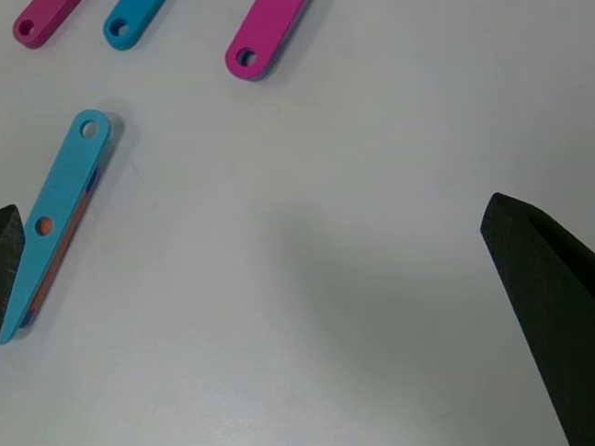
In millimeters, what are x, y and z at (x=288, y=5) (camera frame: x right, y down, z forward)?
(-5, -96, 270)

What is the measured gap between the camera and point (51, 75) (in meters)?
0.29

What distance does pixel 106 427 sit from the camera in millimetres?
253

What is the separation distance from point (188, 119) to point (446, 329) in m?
0.15

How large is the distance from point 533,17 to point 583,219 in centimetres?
8.7

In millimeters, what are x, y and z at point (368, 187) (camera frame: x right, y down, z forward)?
(29, -15, 262)

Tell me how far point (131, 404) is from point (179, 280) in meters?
0.06

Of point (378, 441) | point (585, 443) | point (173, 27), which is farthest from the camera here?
point (173, 27)

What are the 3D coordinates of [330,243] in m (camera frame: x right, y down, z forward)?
(0.013, 0.009, 0.259)

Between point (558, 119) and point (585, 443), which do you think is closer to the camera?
point (585, 443)

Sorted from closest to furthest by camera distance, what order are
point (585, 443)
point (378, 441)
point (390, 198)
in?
point (585, 443) → point (378, 441) → point (390, 198)

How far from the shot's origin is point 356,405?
0.24 metres

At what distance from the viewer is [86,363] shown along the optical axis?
0.26 metres

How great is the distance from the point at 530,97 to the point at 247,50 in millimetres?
120

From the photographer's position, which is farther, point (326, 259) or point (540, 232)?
point (326, 259)

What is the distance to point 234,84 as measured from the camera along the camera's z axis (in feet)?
0.92

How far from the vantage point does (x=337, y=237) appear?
25.9 cm

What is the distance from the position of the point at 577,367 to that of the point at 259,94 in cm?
20.5

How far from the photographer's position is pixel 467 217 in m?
0.25

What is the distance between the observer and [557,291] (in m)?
0.10

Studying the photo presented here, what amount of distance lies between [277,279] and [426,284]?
0.06 m

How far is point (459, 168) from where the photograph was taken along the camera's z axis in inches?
10.19

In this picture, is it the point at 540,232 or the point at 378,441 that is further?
the point at 378,441
